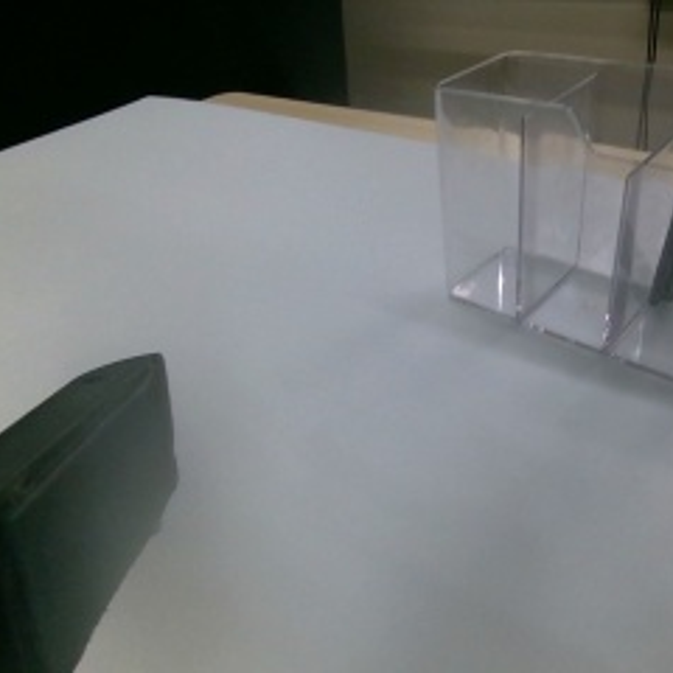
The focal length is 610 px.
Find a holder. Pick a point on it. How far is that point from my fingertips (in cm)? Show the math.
Where the fingertips would meet: at (453, 381), depth: about 11.2 cm
Holder: at (565, 127), depth: about 21.0 cm
Forward = object depth - fingertip depth = 21.0 - 11.2 = 9.8 cm
Right of the fingertips: about 4.7 cm
Down from the fingertips: about -8.1 cm
Distance = sqrt(forward^2 + right^2 + down^2) = sqrt(9.8^2 + 4.7^2 + (-8.1)^2) = 13.6 cm
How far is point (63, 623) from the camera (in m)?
0.065
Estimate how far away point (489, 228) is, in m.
0.258
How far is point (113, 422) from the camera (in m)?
0.075
